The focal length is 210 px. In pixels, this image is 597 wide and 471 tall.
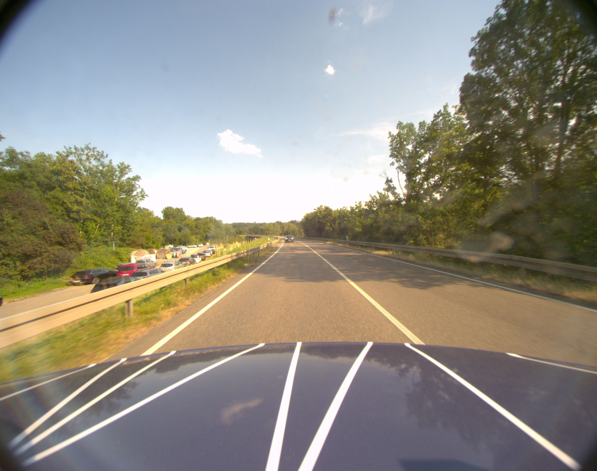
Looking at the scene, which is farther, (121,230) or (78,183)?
(121,230)

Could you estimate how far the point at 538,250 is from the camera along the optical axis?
7.40 m

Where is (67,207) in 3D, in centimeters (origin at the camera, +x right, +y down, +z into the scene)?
(-3391, -450, 3062)

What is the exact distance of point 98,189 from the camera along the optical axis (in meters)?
35.5

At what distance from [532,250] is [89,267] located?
3718 cm

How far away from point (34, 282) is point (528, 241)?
33.2 metres

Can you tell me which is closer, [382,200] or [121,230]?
[382,200]

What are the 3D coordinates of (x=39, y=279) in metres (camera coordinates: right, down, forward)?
(-25.35, 4.01, 20.44)

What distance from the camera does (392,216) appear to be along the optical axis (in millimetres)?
23963

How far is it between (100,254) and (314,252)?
3120cm

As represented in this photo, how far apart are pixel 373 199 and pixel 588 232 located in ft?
74.2

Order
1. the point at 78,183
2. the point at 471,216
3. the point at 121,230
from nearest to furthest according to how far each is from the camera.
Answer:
the point at 471,216 → the point at 78,183 → the point at 121,230

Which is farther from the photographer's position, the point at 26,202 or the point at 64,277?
the point at 64,277

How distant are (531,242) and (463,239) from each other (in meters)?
4.03

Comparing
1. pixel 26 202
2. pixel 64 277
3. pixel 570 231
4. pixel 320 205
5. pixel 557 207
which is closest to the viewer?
pixel 570 231

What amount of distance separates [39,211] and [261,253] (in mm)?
22501

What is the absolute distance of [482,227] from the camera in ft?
35.6

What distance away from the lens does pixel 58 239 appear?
19.6 m

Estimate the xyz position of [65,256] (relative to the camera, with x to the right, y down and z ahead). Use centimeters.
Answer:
(-2240, 174, 2003)

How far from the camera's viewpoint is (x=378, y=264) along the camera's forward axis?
11027mm

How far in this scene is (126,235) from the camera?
42332 mm

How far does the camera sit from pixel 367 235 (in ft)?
88.6

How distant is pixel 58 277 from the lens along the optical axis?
70.6ft
